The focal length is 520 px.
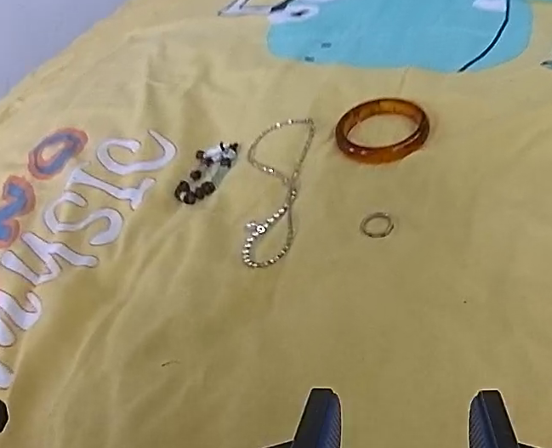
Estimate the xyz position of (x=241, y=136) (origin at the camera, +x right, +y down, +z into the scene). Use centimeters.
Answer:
(-3.3, -8.0, 48.1)

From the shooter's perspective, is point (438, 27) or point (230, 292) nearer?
point (230, 292)

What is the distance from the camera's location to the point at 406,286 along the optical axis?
0.997ft

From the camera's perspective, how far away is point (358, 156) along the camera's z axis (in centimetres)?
40.0

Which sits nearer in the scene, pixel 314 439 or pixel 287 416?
pixel 314 439

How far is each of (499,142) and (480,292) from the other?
0.141 m

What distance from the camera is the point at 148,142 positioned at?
516mm

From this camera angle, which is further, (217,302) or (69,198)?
(69,198)

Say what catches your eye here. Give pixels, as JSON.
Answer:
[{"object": "orange see-through bangle", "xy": [382, 127]}, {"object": "small thin ring", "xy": [376, 225]}, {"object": "dark bead bracelet", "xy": [203, 178]}, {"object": "long silver chain", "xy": [290, 196]}]

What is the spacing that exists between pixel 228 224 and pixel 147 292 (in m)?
0.079

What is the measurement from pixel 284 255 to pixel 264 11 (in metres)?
0.479

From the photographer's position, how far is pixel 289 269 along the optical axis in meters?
0.343

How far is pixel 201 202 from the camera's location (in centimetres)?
42.8

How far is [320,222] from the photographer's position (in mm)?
367

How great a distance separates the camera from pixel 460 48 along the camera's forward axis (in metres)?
0.483

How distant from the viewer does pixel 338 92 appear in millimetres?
478

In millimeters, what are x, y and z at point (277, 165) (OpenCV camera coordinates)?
(1, -48, 431)

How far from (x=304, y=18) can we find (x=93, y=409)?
52.8 cm
